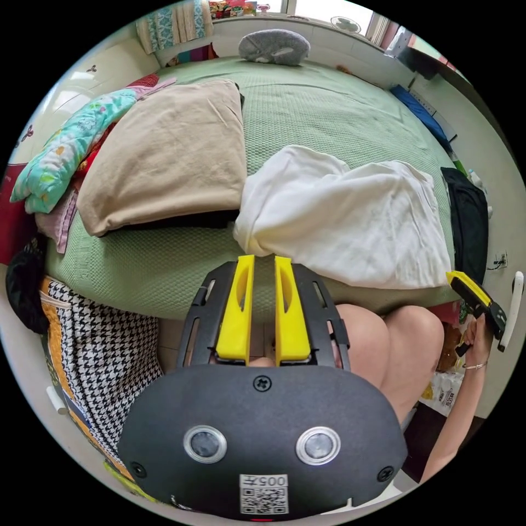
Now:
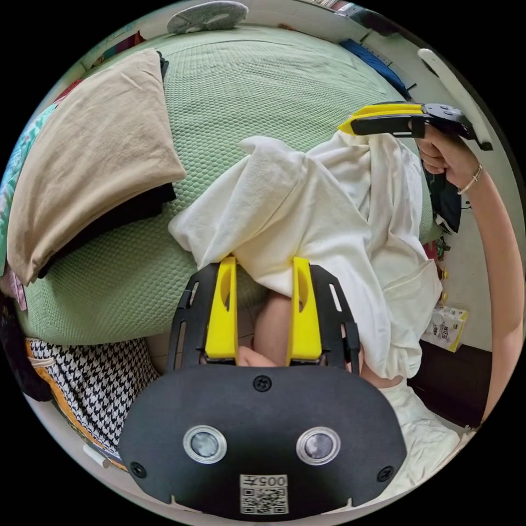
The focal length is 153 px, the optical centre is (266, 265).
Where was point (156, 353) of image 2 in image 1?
[165, 343]
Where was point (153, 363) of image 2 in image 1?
[158, 352]
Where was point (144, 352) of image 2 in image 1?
[155, 338]
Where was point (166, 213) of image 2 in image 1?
[229, 229]
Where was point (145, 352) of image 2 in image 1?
[156, 338]
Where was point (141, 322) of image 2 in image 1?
[179, 303]
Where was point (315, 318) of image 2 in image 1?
moved
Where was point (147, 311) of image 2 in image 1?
[189, 296]
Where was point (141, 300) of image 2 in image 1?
[188, 286]
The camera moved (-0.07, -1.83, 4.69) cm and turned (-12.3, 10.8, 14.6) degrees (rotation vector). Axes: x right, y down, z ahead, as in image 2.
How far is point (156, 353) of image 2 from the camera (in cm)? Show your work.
Match in image 1: (165, 343)
Lens distortion: too large to triangulate
Depth ≈ 48.0 cm
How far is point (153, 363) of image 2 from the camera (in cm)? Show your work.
Match in image 1: (158, 352)
Lens distortion: too large to triangulate
Depth ≈ 47.4 cm
